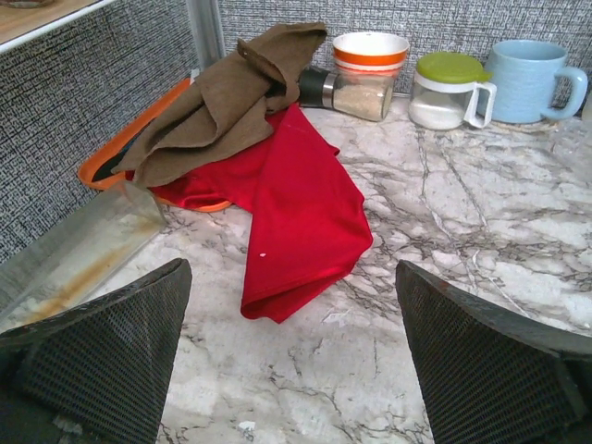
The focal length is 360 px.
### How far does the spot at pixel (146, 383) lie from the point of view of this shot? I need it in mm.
In camera coordinates, the spot at pixel (146, 383) has a depth of 108 mm.

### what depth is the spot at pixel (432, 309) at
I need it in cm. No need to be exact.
The spot at pixel (432, 309) appears at a camera distance of 11 cm.

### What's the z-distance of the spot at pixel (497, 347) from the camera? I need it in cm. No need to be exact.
From the viewpoint of this photo, the spot at pixel (497, 347) is 7 cm away.

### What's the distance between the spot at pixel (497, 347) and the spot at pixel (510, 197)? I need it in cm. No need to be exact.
Straight-line distance, the spot at pixel (497, 347) to the spot at pixel (510, 197): 40 cm.

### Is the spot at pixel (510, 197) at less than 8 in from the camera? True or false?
false

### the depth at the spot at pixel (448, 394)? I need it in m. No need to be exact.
The depth of the spot at pixel (448, 394) is 0.10 m.

